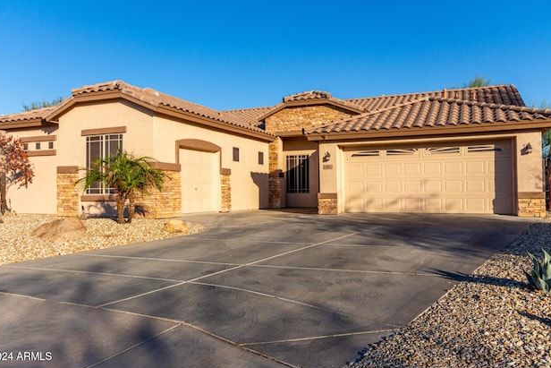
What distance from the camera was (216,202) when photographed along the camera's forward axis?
18.5 metres

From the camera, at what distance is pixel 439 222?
510 inches

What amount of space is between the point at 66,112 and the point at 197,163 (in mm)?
5452

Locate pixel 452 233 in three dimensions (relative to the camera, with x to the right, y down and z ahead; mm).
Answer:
(4277, 1191, 10654)

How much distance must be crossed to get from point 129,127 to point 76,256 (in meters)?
7.47

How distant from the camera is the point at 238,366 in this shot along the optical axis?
3678 mm

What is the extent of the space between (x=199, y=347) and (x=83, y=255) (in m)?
6.04

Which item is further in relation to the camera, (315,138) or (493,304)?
(315,138)

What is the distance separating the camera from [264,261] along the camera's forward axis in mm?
7900

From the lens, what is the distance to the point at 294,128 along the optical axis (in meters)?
22.0

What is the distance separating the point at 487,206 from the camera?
1517cm

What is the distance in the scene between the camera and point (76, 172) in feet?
54.8

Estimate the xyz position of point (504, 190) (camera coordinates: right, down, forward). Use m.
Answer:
(7.77, 0.21, 14.96)

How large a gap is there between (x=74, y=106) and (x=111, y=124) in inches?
86.5

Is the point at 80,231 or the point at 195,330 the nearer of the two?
the point at 195,330

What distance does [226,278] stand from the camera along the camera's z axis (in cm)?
672

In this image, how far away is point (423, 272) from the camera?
683 centimetres

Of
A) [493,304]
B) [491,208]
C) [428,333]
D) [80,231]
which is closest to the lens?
[428,333]

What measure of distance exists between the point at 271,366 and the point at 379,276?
11.0 ft

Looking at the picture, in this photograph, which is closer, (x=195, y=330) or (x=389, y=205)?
(x=195, y=330)

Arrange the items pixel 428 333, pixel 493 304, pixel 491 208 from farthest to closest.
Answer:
pixel 491 208
pixel 493 304
pixel 428 333

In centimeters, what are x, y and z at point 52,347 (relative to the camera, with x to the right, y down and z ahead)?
(-209, 153, 411)

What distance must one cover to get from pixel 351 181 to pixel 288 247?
8376mm
